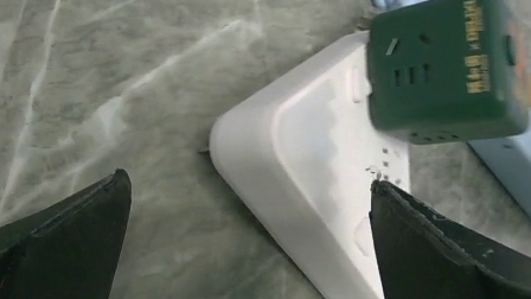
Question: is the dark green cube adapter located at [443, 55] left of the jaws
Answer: No

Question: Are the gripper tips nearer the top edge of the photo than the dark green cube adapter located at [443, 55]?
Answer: No.

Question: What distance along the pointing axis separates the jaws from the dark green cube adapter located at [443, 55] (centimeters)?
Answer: 7 centimeters or so.

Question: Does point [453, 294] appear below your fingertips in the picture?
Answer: Yes.

